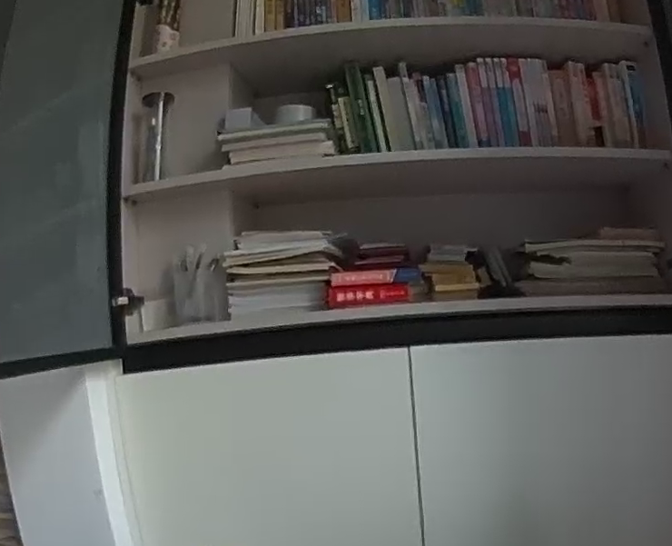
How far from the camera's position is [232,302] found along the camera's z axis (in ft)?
3.195

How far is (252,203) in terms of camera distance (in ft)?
3.856

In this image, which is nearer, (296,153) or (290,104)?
(296,153)

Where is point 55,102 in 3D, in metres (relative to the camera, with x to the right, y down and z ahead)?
(-0.467, -0.309, 0.827)

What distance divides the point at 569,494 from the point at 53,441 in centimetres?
90.3

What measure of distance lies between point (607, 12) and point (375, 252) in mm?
740

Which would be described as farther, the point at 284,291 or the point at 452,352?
the point at 284,291

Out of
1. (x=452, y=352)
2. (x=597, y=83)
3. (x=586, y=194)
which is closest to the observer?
(x=452, y=352)

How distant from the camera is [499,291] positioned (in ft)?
3.197

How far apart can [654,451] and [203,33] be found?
116.5 cm

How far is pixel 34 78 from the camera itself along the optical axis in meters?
0.765

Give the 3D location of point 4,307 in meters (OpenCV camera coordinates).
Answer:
(-0.459, 0.015, 0.682)

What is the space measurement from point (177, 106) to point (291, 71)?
0.795ft

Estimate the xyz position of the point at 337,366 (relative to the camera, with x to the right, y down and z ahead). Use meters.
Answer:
(0.002, 0.147, 0.880)

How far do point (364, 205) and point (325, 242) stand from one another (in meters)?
0.283

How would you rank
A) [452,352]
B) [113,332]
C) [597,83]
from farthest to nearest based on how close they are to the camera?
[597,83] > [113,332] > [452,352]

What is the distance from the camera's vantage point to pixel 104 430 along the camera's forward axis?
0.894m

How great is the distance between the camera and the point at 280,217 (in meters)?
1.240

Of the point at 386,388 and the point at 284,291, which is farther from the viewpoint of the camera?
the point at 284,291

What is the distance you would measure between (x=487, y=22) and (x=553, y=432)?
74.9 cm

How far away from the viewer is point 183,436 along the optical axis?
35.54 inches

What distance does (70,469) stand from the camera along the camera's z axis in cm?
86.3

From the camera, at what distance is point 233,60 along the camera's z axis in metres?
1.052
